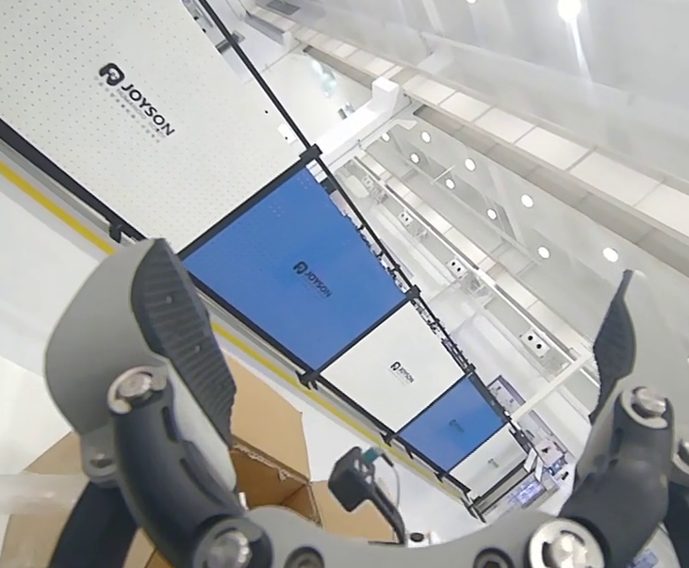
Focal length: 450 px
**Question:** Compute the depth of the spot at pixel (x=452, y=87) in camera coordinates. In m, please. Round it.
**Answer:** 12.19 m

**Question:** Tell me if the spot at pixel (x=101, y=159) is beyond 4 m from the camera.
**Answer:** no

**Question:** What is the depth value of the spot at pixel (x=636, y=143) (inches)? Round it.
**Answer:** 354 in

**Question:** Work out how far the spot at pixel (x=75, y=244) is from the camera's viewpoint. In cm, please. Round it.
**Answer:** 216 cm

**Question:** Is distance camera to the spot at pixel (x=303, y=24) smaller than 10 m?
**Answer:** no

